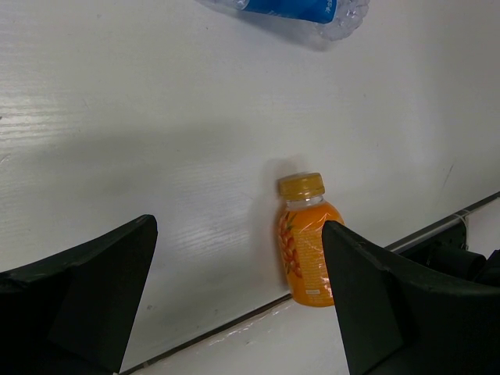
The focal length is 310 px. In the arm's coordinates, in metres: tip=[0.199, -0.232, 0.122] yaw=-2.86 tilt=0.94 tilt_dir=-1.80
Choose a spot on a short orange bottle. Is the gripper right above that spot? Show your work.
Short orange bottle: pixel (306, 250)
Going straight down, the gripper lands at: (165, 199)
Offset right in the picture ~ 0.108 m
Offset up in the picture ~ -0.047 m
Picture right, in the arm's axes = (cos(yaw), sin(yaw)) = (cos(-2.86), sin(-2.86)) = (-0.961, -0.278)
Picture up, in the arm's axes = (-sin(yaw), cos(yaw)) = (0.278, -0.961)
Move = offset right * picture right + offset up * picture up = 0.108 * (-0.961, -0.278) + (-0.047) * (0.278, -0.961) = (-0.117, 0.015) m
Goal = tip + move = (0.199, -0.232) + (-0.117, 0.015) = (0.082, -0.217) m
Distance to move = sqrt((-0.117)**2 + 0.015**2) = 0.118 m
Lined up (within 0.02 m)? 0.118 >= 0.02, so no
